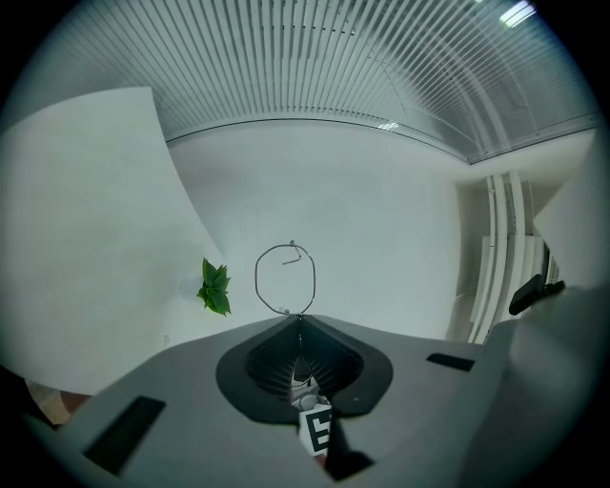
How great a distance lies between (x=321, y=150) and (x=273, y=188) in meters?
0.234

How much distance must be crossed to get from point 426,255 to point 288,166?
0.616m

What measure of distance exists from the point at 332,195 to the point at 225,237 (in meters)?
0.375

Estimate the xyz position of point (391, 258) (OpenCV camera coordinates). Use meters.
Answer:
(0.291, 0.054, 0.448)

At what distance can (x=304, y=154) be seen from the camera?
472mm

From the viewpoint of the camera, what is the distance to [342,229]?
1.477 ft

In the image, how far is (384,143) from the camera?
49.9 centimetres

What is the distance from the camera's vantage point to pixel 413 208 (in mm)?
479

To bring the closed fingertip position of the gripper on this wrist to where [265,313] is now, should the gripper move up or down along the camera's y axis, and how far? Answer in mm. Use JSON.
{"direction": "down", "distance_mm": 161}

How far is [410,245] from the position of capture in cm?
46.0

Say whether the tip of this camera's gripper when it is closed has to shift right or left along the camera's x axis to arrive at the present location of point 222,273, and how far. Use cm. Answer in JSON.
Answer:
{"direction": "left", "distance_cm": 16.2}

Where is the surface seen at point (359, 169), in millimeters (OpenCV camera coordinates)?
(199, -273, 479)

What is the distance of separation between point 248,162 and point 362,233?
0.469m

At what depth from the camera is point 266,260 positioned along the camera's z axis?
1.400ft

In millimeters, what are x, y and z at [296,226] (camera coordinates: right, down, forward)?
(-28, -52, 443)

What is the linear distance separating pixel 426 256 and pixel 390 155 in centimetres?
43.5

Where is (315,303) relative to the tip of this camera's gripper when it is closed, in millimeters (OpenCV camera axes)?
(19, 129, 302)

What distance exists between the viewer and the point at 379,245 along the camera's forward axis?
451mm

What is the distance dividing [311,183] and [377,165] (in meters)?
0.283

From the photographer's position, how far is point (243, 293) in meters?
0.408

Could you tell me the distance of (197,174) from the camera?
0.442 meters

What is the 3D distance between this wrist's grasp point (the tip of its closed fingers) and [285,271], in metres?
0.327
